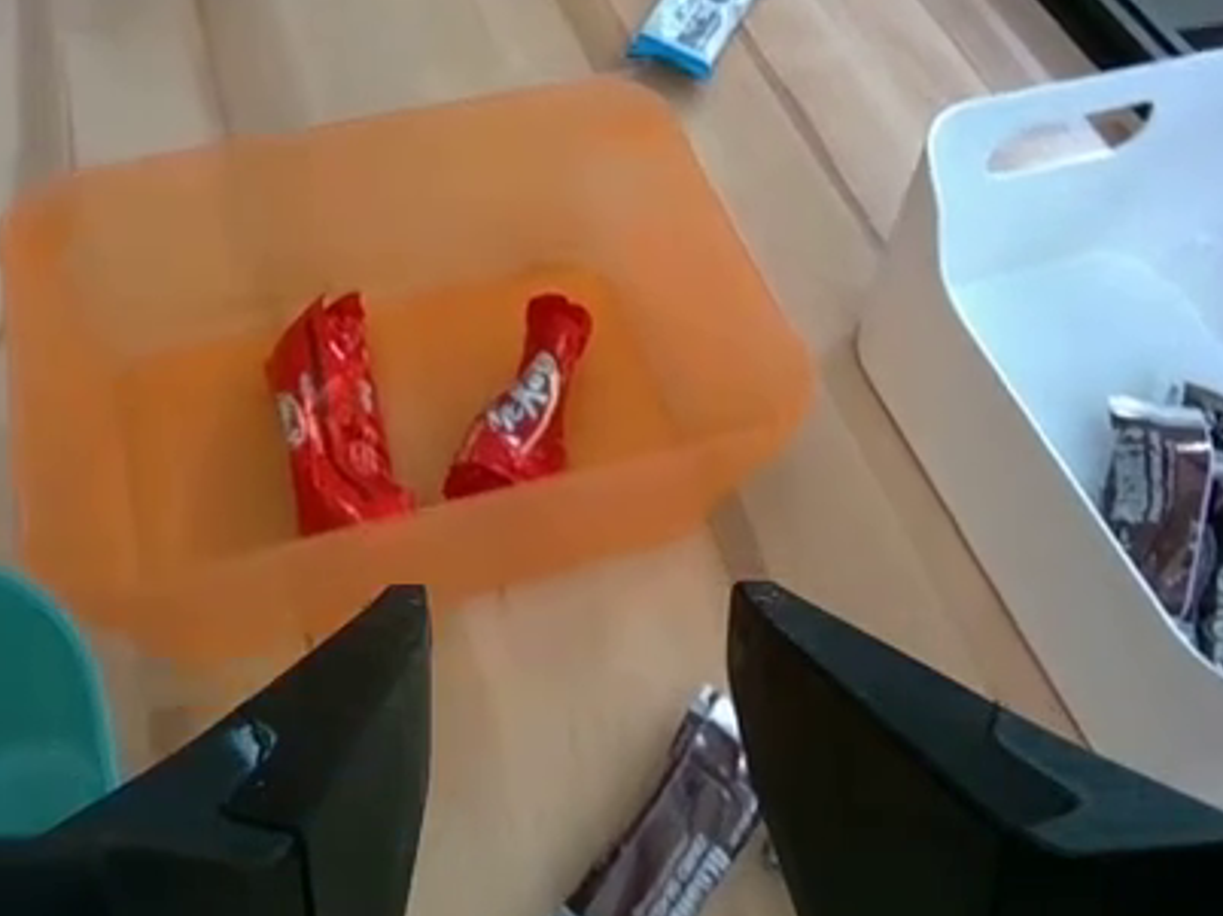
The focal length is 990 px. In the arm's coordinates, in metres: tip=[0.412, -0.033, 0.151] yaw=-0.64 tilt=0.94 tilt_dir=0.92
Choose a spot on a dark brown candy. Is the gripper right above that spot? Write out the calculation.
Dark brown candy: at (655, 853)
Spot straight below the gripper: (553, 891)
Offset right in the picture ≈ 0.024 m
Offset up in the picture ≈ 0.007 m
Picture right, in the arm's axes = (cos(yaw), sin(yaw)) = (cos(-0.64), sin(-0.64)) = (0.802, -0.597)
Picture up, in the arm's axes = (-sin(yaw), cos(yaw)) = (0.597, 0.802)
Move = offset right × picture right + offset up × picture up = 0.024 × (0.802, -0.597) + 0.007 × (0.597, 0.802) = (0.023, -0.009) m
Target = tip + move = (0.412, -0.033) + (0.023, -0.009) = (0.435, -0.042) m
Length of the move = √(0.023² + (-0.009)²) = 0.025 m
Lined up (within 0.02 m)? 0.025 ≥ 0.02, so no
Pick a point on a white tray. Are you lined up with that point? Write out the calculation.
White tray: at (1005, 266)
Spot straight below the gripper: (553, 891)
Offset right in the picture ≈ 0.158 m
Offset up in the picture ≈ 0.196 m
Picture right, in the arm's axes = (cos(yaw), sin(yaw)) = (cos(-0.64), sin(-0.64)) = (0.802, -0.597)
Picture up, in the arm's axes = (-sin(yaw), cos(yaw)) = (0.597, 0.802)
Move = offset right × picture right + offset up × picture up = 0.158 × (0.802, -0.597) + 0.196 × (0.597, 0.802) = (0.244, 0.063) m
Target = tip + move = (0.412, -0.033) + (0.244, 0.063) = (0.656, 0.030) m
Length of the move = √(0.244² + 0.063²) = 0.252 m
Lined up (within 0.02 m)? 0.252 ≥ 0.02, so no
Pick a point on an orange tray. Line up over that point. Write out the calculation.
Orange tray: at (95, 232)
Spot straight below the gripper: (553, 891)
Offset right in the picture ≈ -0.124 m
Offset up in the picture ≈ 0.157 m
Picture right, in the arm's axes = (cos(yaw), sin(yaw)) = (cos(-0.64), sin(-0.64)) = (0.802, -0.597)
Picture up, in the arm's axes = (-sin(yaw), cos(yaw)) = (0.597, 0.802)
Move = offset right × picture right + offset up × picture up = -0.124 × (0.802, -0.597) + 0.157 × (0.597, 0.802) = (-0.006, 0.200) m
Target = tip + move = (0.412, -0.033) + (-0.006, 0.200) = (0.406, 0.167) m
Length of the move = √((-0.006)² + 0.200²) = 0.200 m
Lined up before moving (within 0.02 m)? 0.200 ≥ 0.02, so no
